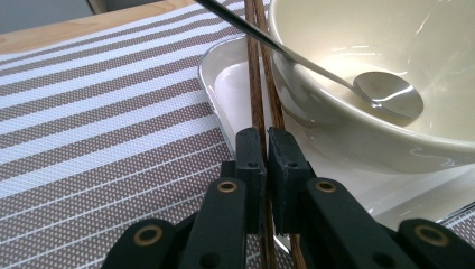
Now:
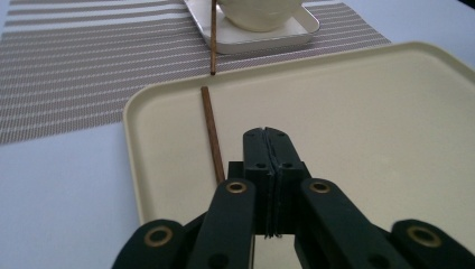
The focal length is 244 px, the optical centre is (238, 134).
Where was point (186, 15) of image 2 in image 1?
[217, 121]
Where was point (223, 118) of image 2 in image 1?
out of view
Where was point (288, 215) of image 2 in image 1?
on the gripper
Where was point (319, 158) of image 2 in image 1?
out of view
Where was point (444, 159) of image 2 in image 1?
out of view
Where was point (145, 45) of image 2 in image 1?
hidden
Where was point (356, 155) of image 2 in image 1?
out of view
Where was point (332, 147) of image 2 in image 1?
out of view
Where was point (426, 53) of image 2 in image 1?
out of view
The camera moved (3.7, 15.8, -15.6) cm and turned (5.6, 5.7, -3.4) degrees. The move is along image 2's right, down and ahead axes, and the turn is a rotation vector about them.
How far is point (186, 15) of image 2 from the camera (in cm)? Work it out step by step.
Same point in image 1: (217, 121)
Lens distortion: small
Without the rotation = (217, 121) rotated by (-5.6, -5.7, 3.4) degrees = (192, 143)
Disparity in y = 143 − 15 = 128 px
Pixels from centre = 143 − 134 = 9 px
Depth = (focal length × move down − pixels from centre × move ahead) / disparity = (244 × 15.8 − 9 × (-15.6)) / 128 = (3855.2 − (-140.4)) / 128 = 3995.6 / 128 = 31.2 cm
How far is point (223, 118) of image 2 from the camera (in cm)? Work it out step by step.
Same point in image 1: out of view, so can't triangulate
Estimated depth ≈ 20.9 cm
